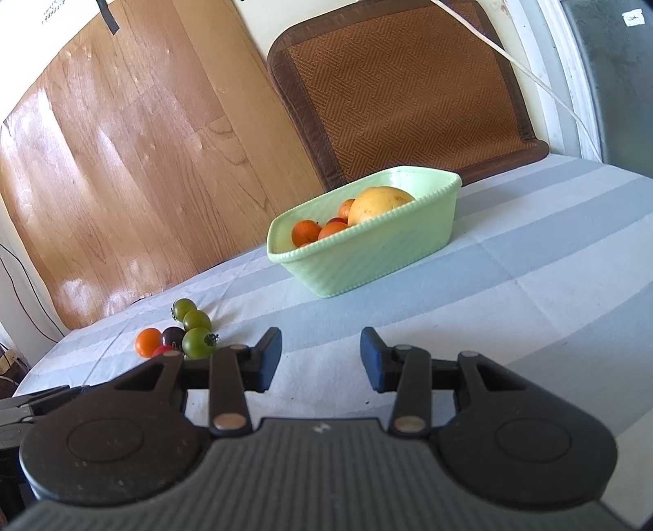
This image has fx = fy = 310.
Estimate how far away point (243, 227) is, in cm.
50.4
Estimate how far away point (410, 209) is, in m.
0.208
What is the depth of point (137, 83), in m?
0.384
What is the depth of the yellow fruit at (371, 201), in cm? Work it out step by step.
Physical span ≈ 4.5 cm
Edge pixels: (349, 211), (401, 190)
Span in the image = √((401 − 349)² + (211 − 190)²) = 56 px
Depth = focal length × physical span ÷ span in the image = 310 × 4.5 ÷ 56 = 24.9 cm
